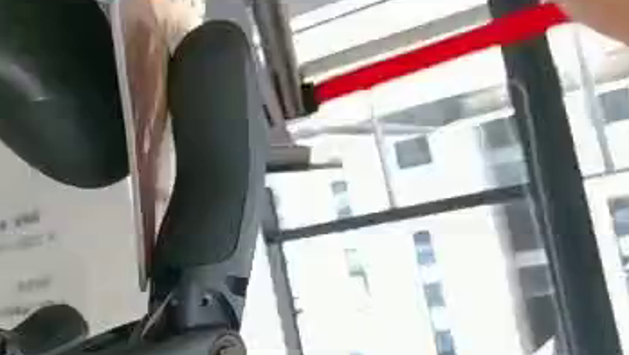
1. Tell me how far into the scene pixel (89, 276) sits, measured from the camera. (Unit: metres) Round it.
The camera is 3.2 m from pixel (89, 276).
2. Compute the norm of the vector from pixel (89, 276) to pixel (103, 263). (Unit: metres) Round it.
Estimated: 0.1 m.
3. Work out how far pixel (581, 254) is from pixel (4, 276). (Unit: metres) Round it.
Around 2.4 m.
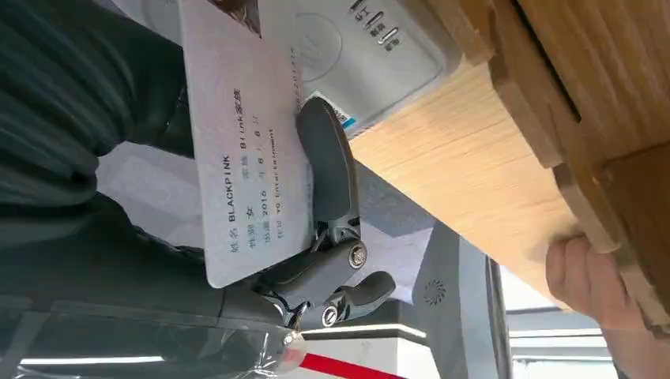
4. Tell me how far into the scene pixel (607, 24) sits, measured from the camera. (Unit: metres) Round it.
The camera is 0.1 m from pixel (607, 24).
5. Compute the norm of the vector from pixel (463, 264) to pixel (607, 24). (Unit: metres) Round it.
Estimated: 1.2 m.
